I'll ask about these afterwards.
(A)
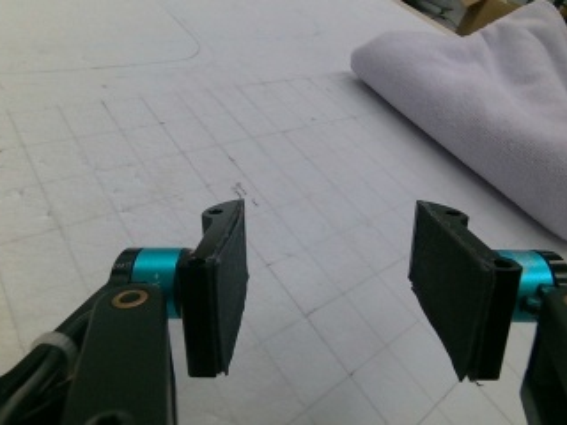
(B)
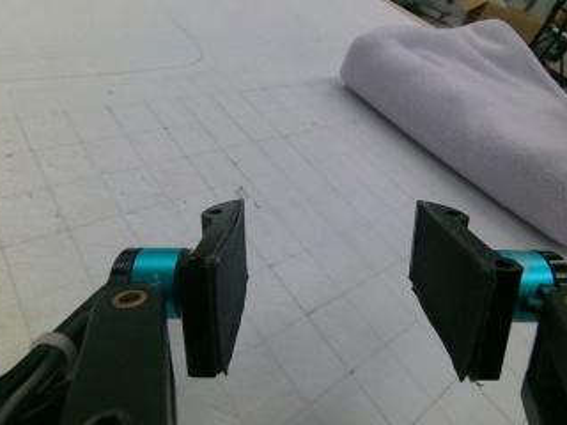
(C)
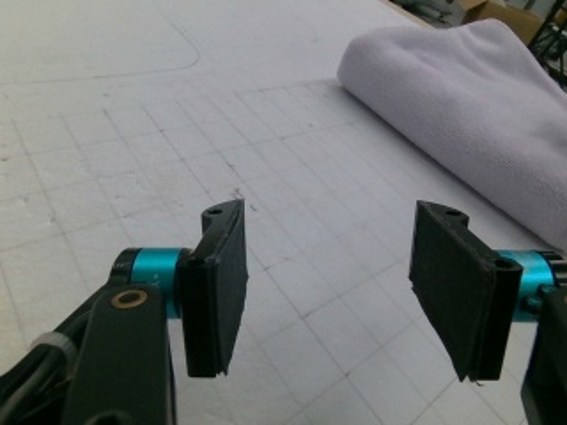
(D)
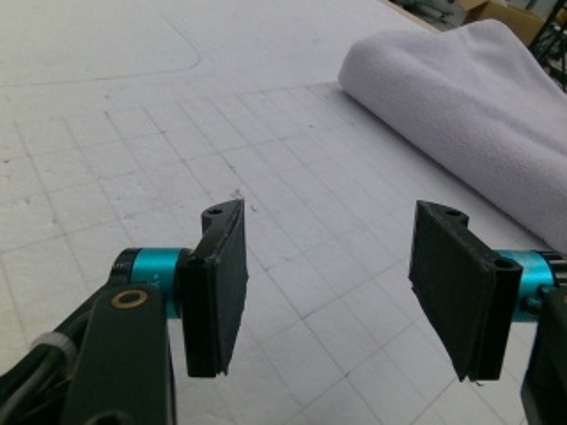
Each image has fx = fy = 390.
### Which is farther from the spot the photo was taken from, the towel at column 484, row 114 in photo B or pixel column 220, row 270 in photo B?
The towel at column 484, row 114 in photo B is the more distant one.

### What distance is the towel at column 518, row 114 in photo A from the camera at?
It's 8.6 inches away.

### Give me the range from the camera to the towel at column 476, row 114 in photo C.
It's about 8.9 inches away.

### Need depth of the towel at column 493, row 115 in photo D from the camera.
8.8 inches from the camera.

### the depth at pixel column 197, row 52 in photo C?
About 10.6 inches from the camera.

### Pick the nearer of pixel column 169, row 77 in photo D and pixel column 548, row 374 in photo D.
Pixel column 548, row 374 in photo D is the nearer one.

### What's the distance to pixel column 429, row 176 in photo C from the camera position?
9.2 inches or so.

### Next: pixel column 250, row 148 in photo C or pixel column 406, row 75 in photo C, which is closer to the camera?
Pixel column 250, row 148 in photo C, I think.

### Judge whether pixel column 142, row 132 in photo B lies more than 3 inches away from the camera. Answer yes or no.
yes

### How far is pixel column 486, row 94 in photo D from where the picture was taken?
It's 9.6 inches away.

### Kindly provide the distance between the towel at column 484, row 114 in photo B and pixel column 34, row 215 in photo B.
Roughly 9.3 inches in a straight line.

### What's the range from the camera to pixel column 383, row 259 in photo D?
Roughly 6.9 inches.

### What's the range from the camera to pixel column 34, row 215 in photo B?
5.6 inches or so.

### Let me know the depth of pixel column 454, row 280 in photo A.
3.1 inches from the camera.

